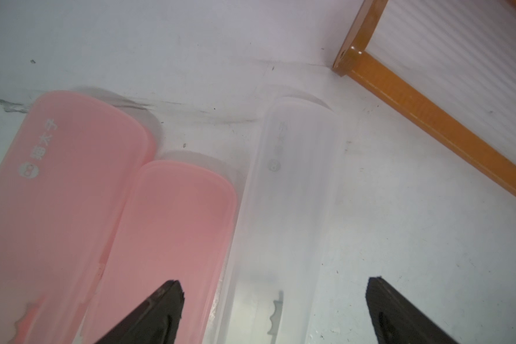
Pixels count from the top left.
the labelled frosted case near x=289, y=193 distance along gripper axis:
8.3 centimetres
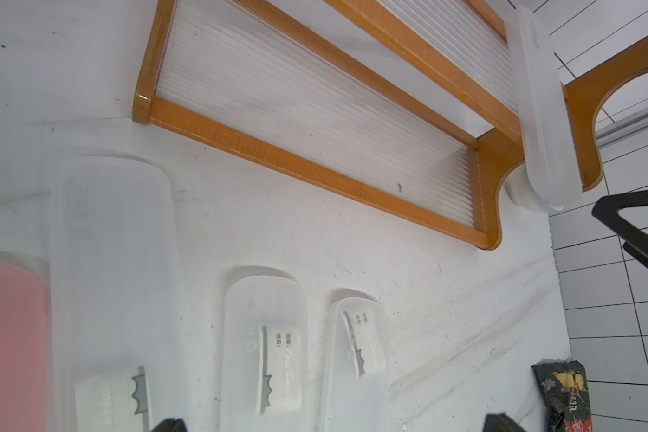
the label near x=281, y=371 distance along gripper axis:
14.4 centimetres
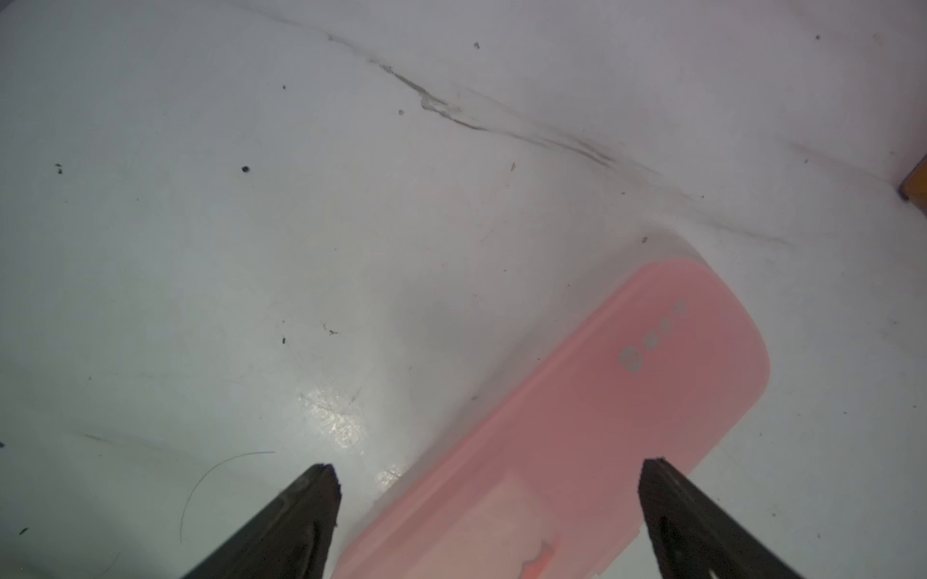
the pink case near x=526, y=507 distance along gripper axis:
2.7 centimetres
